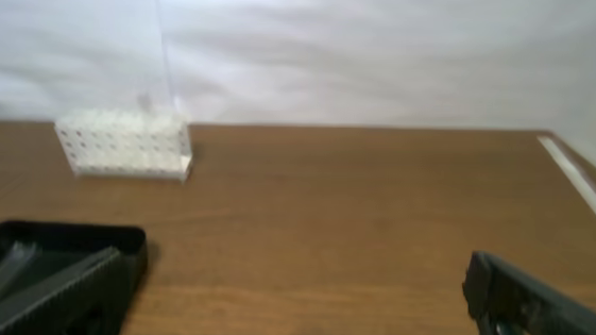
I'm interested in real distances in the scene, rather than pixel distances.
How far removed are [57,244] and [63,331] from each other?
0.417 m

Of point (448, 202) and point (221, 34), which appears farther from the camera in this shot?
point (221, 34)

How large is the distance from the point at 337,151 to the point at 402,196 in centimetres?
15.0

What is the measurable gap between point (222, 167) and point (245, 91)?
17.0 cm

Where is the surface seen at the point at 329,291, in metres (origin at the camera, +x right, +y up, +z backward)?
(0.035, -0.138, -0.388)

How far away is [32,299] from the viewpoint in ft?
0.223

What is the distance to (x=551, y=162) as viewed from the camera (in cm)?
62.1

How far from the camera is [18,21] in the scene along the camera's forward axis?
1.898ft

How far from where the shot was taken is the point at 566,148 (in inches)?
25.95

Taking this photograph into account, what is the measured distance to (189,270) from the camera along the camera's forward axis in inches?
15.90

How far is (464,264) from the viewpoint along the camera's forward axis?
0.426 meters

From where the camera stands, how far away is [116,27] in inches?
23.24

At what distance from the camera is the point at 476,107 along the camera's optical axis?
688 mm

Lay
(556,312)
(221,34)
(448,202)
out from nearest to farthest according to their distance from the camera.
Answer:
(556,312) → (448,202) → (221,34)

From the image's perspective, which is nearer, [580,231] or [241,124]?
[580,231]

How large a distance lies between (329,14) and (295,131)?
0.219m

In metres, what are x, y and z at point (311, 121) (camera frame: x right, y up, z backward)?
(0.028, 0.092, -0.701)
